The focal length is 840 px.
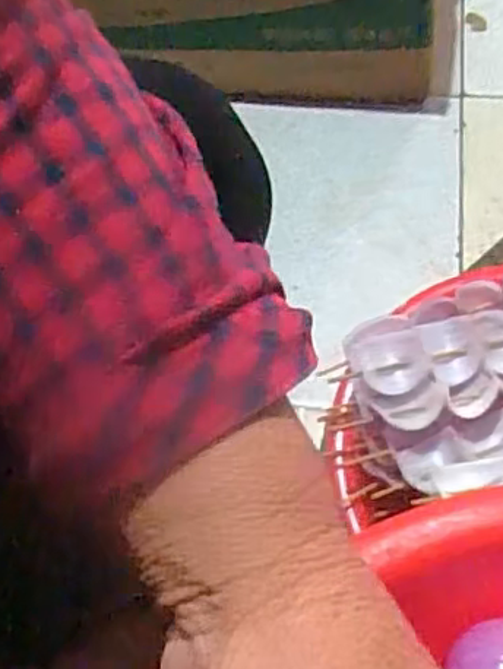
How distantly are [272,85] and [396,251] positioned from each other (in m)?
0.23

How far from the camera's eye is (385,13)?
780 millimetres

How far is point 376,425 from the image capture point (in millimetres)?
587

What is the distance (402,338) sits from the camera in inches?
23.81

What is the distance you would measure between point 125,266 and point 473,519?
17.5 cm

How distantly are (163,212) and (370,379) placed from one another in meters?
0.38

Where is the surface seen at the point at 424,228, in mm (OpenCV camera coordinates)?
(168, -103, 809)

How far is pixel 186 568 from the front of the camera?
0.694 ft

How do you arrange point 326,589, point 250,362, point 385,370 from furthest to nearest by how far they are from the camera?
point 385,370 > point 250,362 > point 326,589

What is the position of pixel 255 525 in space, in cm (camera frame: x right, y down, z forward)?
(0.1, 4.5, 20.8)

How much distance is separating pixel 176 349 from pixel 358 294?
0.58 meters

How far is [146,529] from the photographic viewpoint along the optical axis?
21.9 cm

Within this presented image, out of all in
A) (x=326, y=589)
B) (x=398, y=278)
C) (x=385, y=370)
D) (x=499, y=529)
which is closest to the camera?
(x=326, y=589)

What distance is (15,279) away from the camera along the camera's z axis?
0.23 meters

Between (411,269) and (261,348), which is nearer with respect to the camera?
(261,348)

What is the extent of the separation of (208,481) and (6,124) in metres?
0.11

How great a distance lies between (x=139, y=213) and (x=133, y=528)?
84 millimetres

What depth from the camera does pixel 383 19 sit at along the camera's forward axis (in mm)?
786

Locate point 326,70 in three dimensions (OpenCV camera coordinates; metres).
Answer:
(0.078, -0.273, 0.852)

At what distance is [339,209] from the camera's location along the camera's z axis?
32.83 inches

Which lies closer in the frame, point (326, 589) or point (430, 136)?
point (326, 589)

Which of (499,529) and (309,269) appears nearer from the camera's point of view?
(499,529)

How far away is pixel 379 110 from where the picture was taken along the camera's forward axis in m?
0.88
